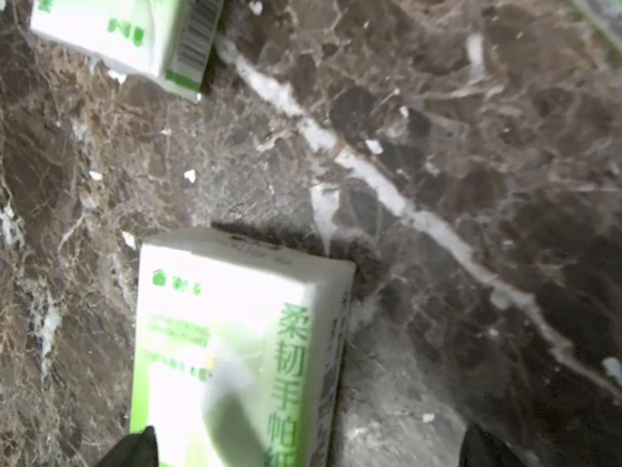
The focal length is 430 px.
Work out how far the gripper fingertips are from the green pocket-tissue pack at pixel (x=232, y=376).
a. 1.7 inches
b. 1.0 inches
b
